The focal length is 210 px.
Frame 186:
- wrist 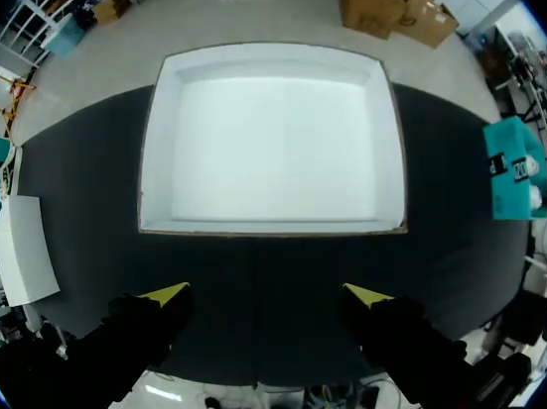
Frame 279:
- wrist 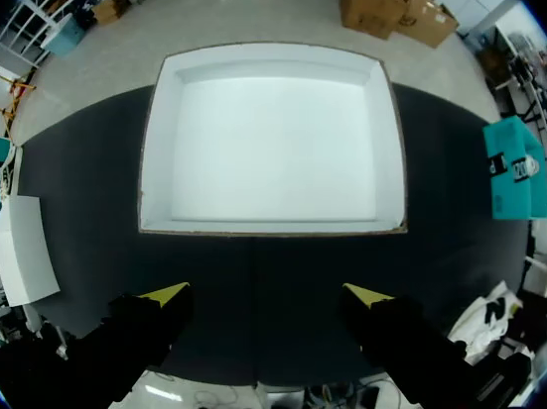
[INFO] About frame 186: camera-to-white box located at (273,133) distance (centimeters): 35
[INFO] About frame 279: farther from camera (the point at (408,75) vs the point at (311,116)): point at (408,75)
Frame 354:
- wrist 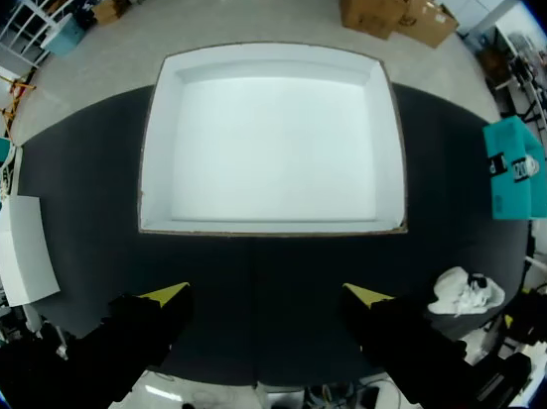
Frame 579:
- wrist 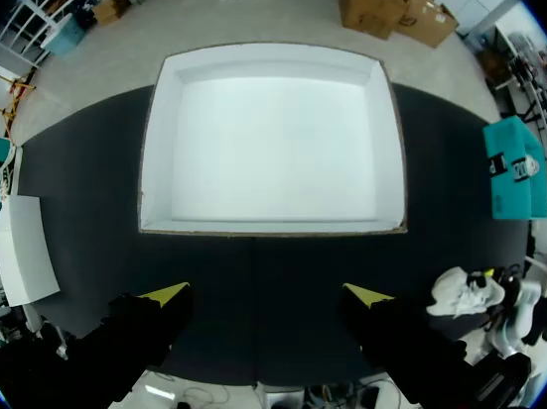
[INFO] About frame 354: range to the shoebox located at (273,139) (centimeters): 35
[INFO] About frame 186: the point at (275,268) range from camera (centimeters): 35
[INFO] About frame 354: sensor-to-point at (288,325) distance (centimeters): 35
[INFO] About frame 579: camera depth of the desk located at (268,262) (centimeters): 35
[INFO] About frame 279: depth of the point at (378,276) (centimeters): 35
